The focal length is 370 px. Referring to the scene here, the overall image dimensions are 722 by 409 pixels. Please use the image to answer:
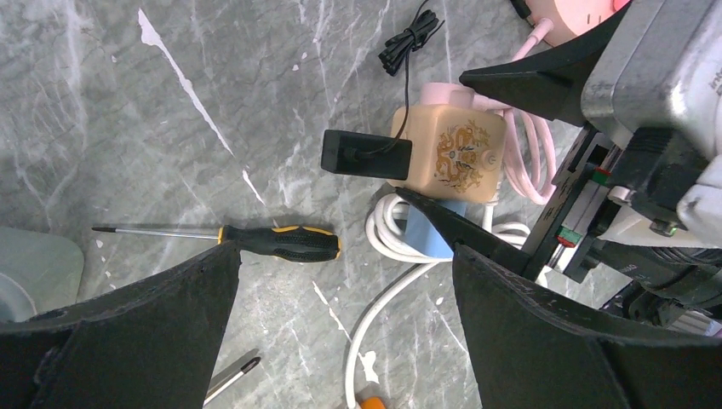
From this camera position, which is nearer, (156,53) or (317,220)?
(156,53)

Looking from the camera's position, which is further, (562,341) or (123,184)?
(123,184)

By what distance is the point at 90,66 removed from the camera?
219 mm

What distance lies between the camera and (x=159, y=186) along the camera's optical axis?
0.241 m

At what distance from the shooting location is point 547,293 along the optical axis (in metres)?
0.095

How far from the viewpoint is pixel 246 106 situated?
0.251 m

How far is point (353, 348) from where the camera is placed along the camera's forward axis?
0.305 metres

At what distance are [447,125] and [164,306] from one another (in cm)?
17.5

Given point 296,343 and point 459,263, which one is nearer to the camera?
point 459,263

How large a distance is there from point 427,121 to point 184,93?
0.157 meters

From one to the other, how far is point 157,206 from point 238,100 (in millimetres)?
89

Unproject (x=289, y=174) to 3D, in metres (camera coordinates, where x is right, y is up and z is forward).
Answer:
(-0.052, 0.024, 0.268)

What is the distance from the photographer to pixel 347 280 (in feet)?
0.971

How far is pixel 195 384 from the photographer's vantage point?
0.111 meters

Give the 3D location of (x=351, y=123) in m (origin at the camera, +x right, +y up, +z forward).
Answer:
(-0.007, 0.063, 0.277)

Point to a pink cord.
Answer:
(528, 153)

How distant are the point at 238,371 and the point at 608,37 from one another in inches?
11.79

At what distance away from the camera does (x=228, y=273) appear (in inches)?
5.44
